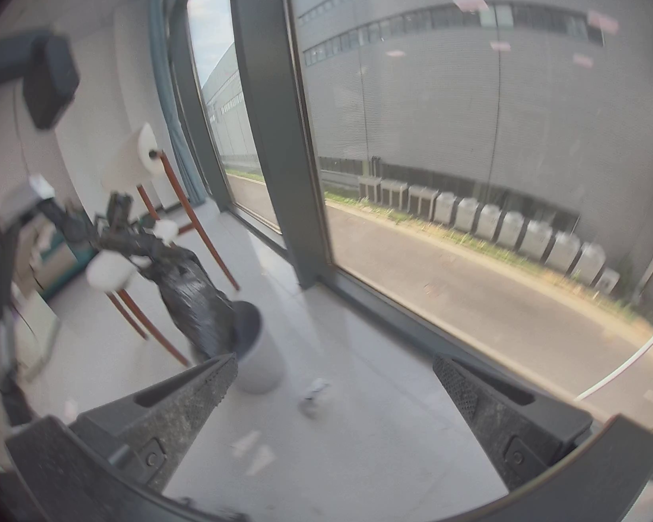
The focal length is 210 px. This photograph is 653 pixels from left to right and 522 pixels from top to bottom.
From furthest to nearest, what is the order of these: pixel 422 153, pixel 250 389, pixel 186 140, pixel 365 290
pixel 186 140, pixel 365 290, pixel 250 389, pixel 422 153

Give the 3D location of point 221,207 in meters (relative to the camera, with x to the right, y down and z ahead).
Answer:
(-1.032, -0.517, 1.853)

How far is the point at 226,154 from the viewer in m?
1.446

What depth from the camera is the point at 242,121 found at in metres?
1.030

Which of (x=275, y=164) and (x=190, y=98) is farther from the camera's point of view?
(x=190, y=98)

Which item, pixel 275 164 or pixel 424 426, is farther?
pixel 275 164

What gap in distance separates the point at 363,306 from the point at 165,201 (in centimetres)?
280.0

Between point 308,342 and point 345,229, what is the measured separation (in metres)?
0.432

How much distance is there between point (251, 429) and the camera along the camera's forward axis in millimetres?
488

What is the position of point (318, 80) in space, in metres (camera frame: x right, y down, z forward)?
(-0.029, -0.534, 0.486)

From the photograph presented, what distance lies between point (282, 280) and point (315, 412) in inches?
24.34

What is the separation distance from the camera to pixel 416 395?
19.33 inches

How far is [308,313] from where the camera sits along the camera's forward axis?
31.63 inches

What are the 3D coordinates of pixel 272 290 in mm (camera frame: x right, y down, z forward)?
(-255, 138, 942)

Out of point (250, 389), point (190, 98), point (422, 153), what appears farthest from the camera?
point (190, 98)

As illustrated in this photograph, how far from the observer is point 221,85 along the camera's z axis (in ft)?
3.274

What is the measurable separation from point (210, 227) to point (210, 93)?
1.108 m

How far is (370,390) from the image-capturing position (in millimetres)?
535

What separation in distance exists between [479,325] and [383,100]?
0.656 metres

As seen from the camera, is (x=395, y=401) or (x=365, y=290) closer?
(x=395, y=401)

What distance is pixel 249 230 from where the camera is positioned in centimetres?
146.7

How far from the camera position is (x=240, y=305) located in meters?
0.582

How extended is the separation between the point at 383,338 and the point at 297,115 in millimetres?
781
